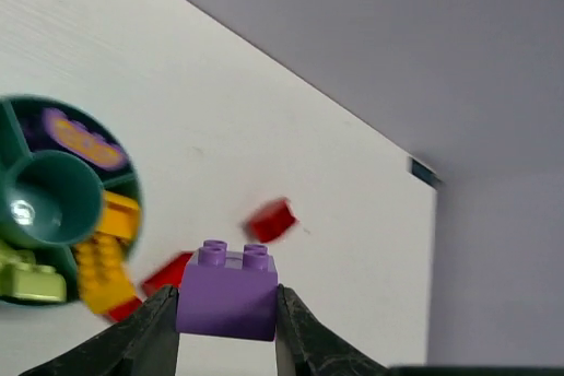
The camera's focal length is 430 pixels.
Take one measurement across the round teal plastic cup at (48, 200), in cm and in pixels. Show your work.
Actual span ≈ 6.7 cm
Edge pixels: (0, 218), (99, 182)
Span in pixels = √((99 − 0)² + (218 − 182)²) = 105 px
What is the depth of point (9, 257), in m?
0.29
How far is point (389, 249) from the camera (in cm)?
76.8
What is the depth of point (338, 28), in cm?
51.1
